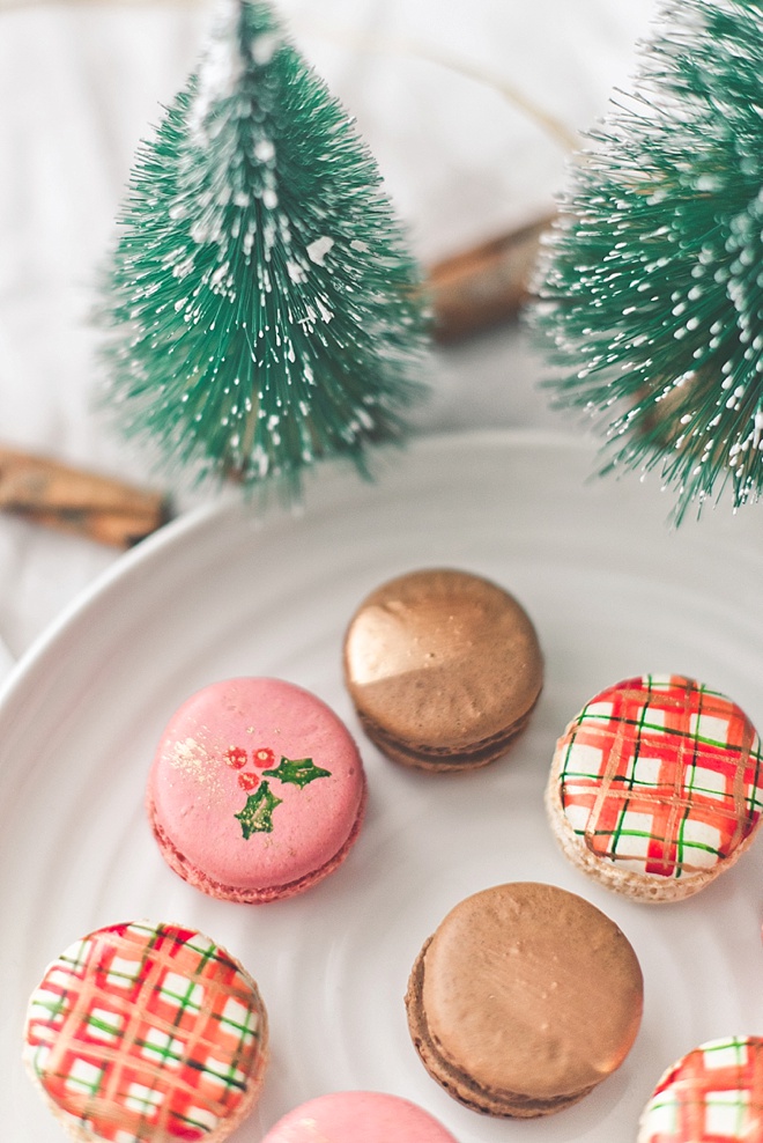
**Question:** which one closer to camera, the cinnamon stick seen at 484,282 or the pink macaron seen at 254,789?
**Answer:** The pink macaron is closer.

**Question:** Depth estimate for the point at 260,942, please. Answer in millimetres.
**Answer:** The point at 260,942 sits about 325 mm away.

**Question:** From where this photo was taken, how far away is the brown chocolate macaron seen at 524,1000? Answer in millimetres.
**Answer:** Maybe 301 mm.

**Question:** please estimate depth for the point at 36,9
Answer in millimetres.
**Answer:** About 425 mm from the camera.

**Question:** Could you tell me how far apart the pink macaron seen at 254,789 and the point at 36,9 really are? Answer in millimetres.
**Answer:** approx 226 mm

**Question:** Tell me the distance from the viewpoint to the point at 635,868. Answer in millimetres.
**Answer:** 314 mm from the camera.

